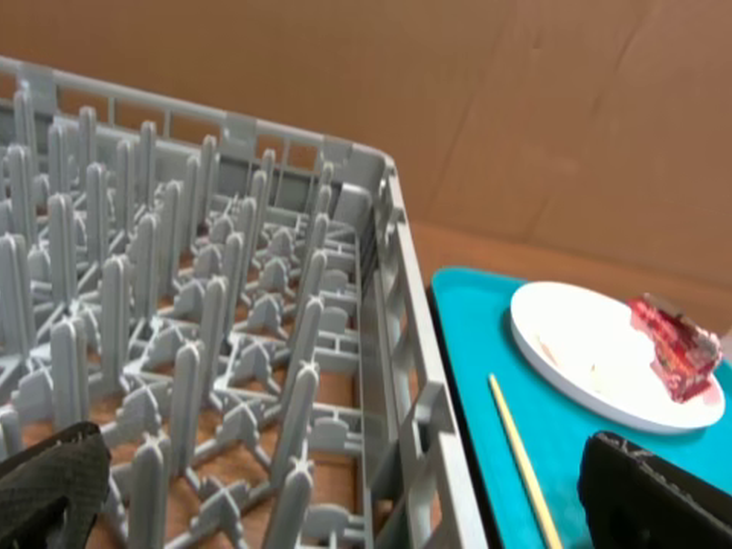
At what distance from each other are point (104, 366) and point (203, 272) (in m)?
0.122

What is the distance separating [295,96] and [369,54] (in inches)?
3.63

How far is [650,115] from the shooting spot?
589 millimetres

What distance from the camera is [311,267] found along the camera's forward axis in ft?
1.031

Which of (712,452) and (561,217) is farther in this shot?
(561,217)

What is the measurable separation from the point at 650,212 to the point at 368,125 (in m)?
0.392

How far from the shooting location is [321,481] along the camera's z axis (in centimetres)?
27.5

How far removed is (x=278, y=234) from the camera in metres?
0.436

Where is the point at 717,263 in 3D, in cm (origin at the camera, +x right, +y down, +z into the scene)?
(49.8, -1.6, 71.7)

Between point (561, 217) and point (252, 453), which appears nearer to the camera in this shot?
point (252, 453)

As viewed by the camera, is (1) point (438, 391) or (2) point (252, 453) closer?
(1) point (438, 391)

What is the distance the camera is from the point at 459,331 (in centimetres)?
43.9

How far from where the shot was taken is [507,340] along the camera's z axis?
0.447 meters

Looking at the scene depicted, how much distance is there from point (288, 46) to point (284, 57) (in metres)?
0.012

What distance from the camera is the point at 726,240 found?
0.696 meters

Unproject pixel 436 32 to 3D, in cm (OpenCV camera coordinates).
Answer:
(7.4, -25.2, 51.9)

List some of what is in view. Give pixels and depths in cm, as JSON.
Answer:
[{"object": "stick", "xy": [520, 459], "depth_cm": 32.6}, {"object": "wrapper", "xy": [676, 343], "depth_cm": 45.4}, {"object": "plate", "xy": [589, 359], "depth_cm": 44.8}]

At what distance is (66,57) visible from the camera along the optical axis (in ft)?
1.647
